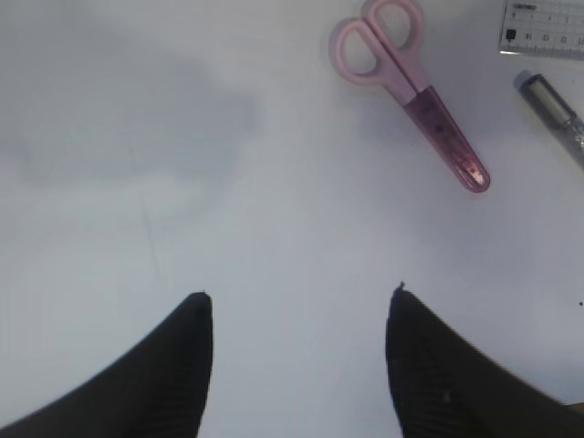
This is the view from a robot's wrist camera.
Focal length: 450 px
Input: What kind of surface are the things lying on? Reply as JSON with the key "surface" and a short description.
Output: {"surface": "a smooth, whitish flat surface"}
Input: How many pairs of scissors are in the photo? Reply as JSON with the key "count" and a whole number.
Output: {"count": 1}
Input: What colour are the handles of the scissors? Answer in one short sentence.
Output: The scissors' handles are pink.
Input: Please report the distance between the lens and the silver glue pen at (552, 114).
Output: 25.2 centimetres
